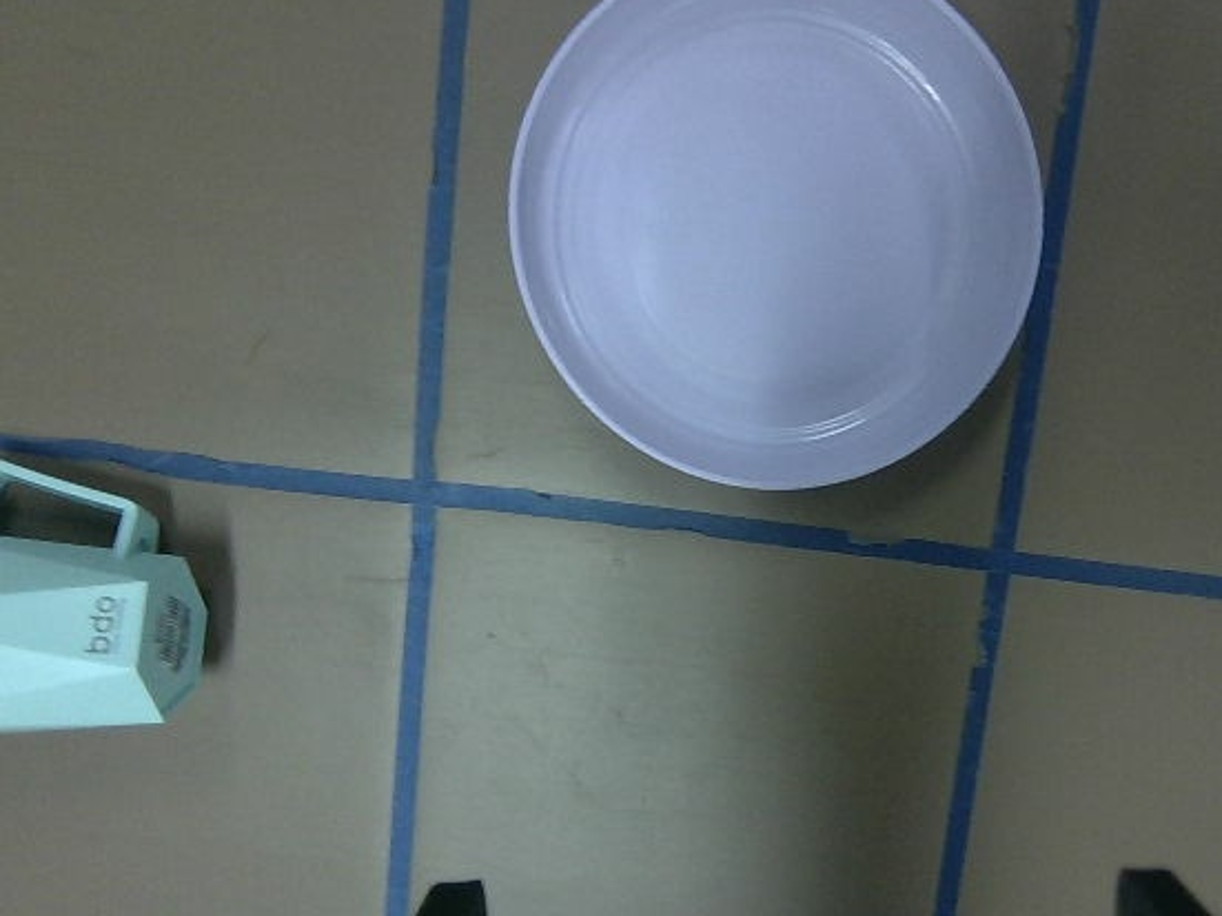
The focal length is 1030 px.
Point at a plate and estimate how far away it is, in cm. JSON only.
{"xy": [777, 194], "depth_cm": 40.8}
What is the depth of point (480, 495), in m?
0.431
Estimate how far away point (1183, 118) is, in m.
0.408
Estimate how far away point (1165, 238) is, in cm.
41.6
